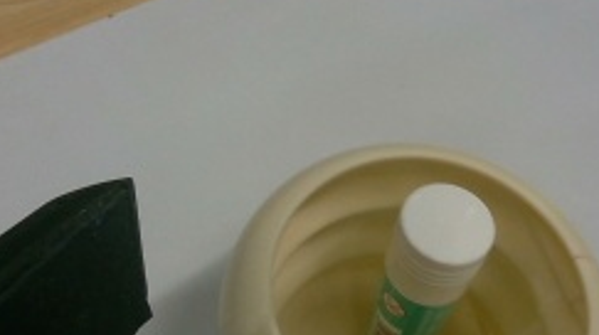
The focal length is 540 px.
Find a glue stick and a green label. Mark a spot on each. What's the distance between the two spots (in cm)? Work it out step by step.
Glue stick: at (444, 235), depth ≈ 13.9 cm
Green label: at (407, 321), depth ≈ 16.4 cm
Offset across the image ≈ 3.0 cm
Depth offset = 16.4 - 13.9 = 2.5 cm
Total distance = √(offset across the image² + depth offset²) = √(3.0² + 2.5²) = 3.9 cm
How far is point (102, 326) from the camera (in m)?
0.076
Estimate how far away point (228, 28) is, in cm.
32.6
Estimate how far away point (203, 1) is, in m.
0.339
